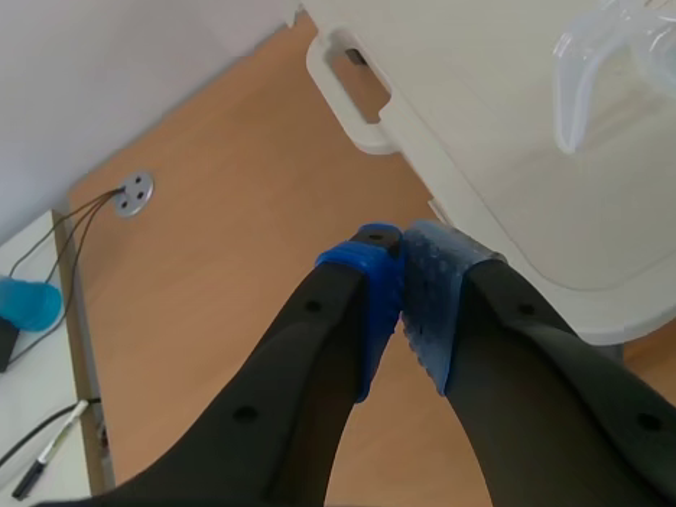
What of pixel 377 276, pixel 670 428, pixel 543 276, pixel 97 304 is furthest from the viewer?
pixel 97 304

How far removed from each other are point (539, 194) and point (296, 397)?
292 millimetres

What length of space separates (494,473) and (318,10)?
17.86 inches

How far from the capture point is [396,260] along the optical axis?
109 mm

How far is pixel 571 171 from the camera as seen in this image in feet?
1.07

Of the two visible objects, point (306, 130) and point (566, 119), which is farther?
point (306, 130)

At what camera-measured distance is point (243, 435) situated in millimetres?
64

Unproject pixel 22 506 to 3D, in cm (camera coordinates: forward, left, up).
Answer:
(68.6, 37.2, -29.8)

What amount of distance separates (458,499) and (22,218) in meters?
0.78

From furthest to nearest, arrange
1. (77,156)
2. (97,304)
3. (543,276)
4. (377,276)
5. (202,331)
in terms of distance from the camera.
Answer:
(77,156)
(97,304)
(202,331)
(543,276)
(377,276)

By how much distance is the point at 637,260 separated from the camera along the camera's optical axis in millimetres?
293

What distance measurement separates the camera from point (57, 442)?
696 millimetres

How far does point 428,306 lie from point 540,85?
0.30 meters

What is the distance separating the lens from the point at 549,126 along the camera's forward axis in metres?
0.34

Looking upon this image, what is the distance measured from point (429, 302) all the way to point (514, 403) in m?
0.03

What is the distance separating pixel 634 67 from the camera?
333mm

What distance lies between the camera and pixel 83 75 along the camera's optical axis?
775mm

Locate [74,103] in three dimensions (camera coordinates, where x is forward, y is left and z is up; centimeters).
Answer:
(79.8, 37.2, 21.3)

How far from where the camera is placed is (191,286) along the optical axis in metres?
0.71

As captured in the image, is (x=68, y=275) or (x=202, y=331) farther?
(x=68, y=275)

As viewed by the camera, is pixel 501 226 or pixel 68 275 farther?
pixel 68 275

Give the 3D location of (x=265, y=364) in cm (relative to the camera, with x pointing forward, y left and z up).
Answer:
(7.5, 0.9, -1.4)
